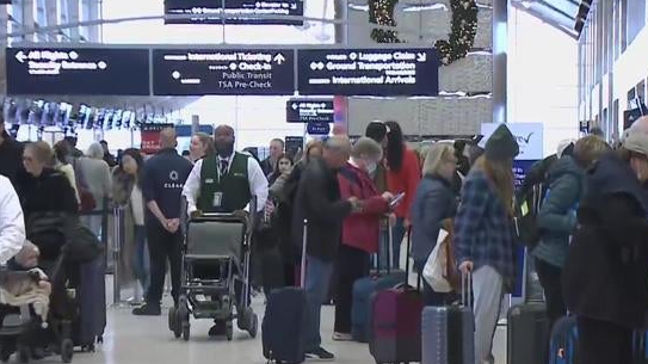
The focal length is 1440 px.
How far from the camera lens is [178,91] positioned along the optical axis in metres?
19.0

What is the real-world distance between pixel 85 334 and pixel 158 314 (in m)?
2.97

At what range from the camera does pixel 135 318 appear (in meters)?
13.6

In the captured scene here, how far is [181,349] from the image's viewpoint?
11113 millimetres

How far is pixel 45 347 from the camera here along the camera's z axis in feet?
34.3

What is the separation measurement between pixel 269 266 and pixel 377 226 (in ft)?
6.95

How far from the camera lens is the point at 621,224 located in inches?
249

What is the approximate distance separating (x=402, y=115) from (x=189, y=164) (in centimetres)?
988

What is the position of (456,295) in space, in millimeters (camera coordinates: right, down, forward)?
(900, 770, 9755)

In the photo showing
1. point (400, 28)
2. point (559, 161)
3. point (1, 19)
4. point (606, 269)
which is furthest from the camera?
point (1, 19)

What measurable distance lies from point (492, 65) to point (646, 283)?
1642 centimetres

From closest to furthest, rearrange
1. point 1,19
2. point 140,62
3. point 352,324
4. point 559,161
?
point 559,161, point 352,324, point 140,62, point 1,19

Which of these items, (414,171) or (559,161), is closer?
(559,161)

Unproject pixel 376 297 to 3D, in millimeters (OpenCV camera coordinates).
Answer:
(354, 781, 9691)

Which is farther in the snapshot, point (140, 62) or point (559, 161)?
point (140, 62)

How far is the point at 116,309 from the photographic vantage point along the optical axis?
14468 millimetres

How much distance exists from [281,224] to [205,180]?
0.86 m

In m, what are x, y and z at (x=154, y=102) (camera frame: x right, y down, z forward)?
(-5.45, -2.57, 46.32)

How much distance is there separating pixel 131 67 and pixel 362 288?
8634 mm

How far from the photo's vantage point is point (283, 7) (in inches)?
991

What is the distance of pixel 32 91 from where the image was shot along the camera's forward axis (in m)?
18.7

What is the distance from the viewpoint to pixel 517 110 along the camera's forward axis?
193 feet
